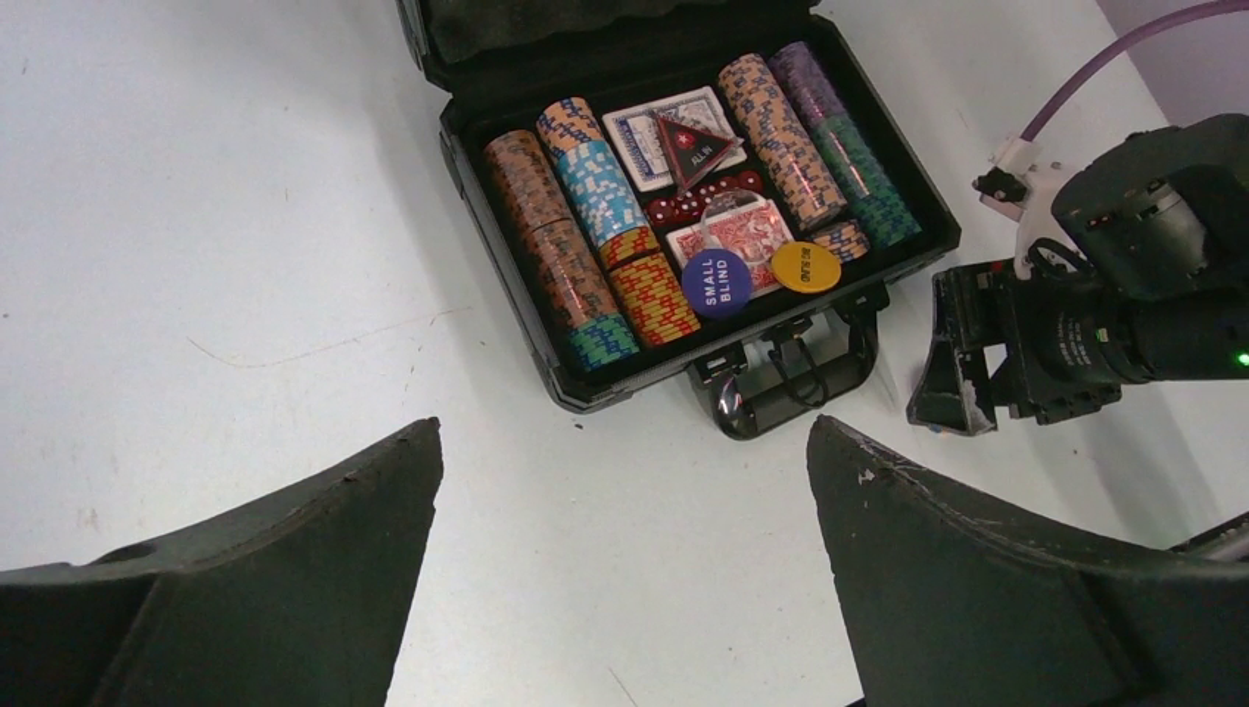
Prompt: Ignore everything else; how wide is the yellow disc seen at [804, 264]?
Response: ~4.6 centimeters.

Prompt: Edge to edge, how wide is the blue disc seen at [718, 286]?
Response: ~4.6 centimeters.

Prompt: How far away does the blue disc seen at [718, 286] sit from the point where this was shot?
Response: ~41.9 centimeters.

